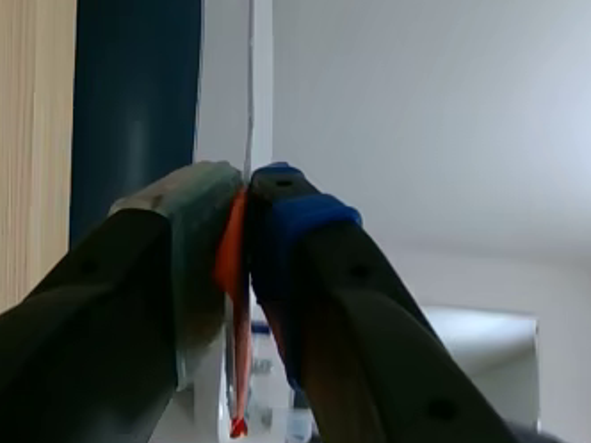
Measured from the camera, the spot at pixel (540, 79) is 155.2 centimeters away.
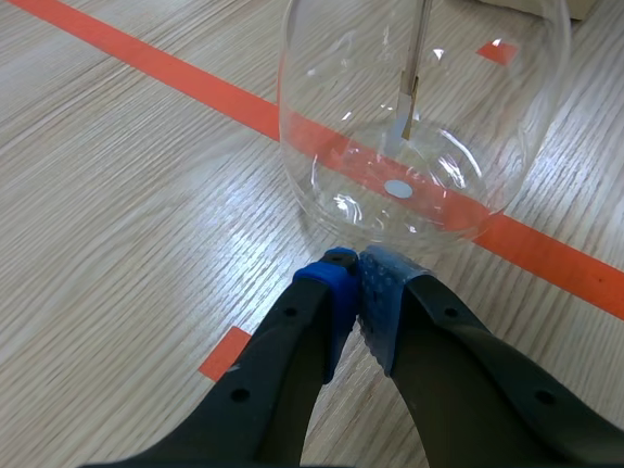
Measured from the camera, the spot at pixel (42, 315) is 16.4 centimeters away.
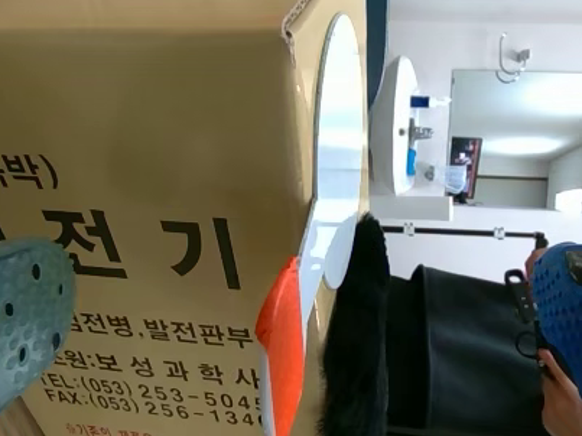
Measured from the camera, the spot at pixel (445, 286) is 105.0 centimeters away.
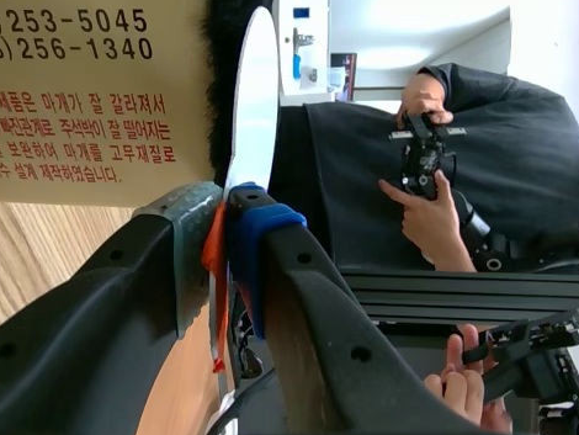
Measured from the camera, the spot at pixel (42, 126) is 14.6 centimeters away.
